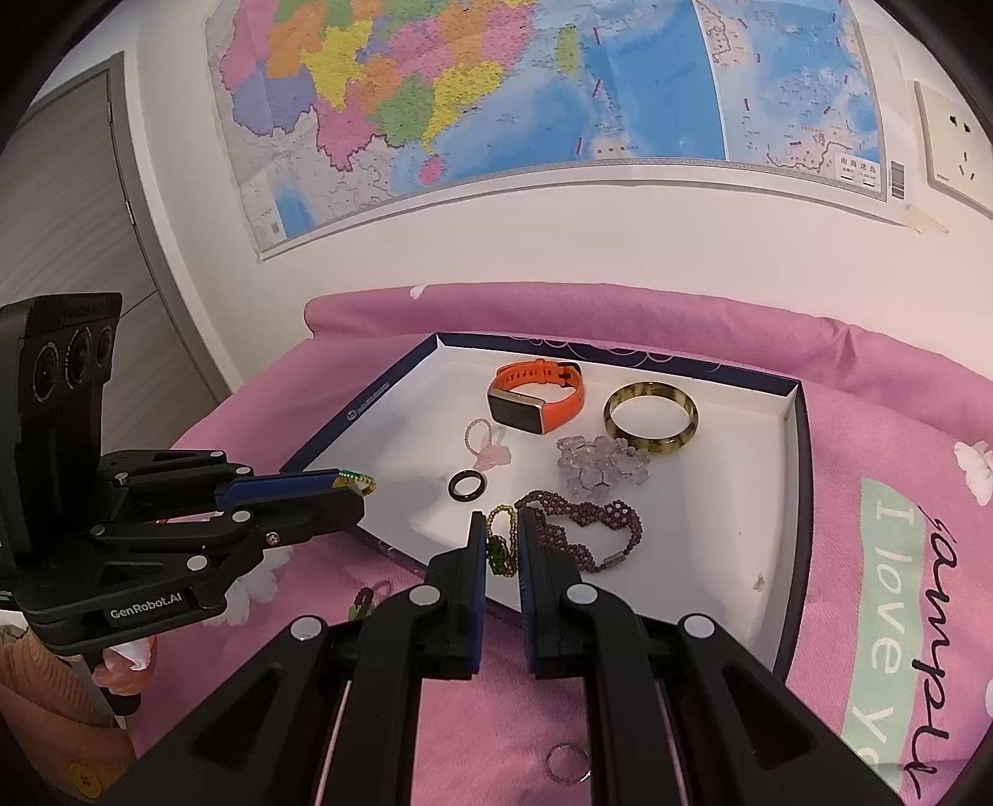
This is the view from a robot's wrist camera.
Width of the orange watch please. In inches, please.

2.5 inches

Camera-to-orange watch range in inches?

9.4 inches

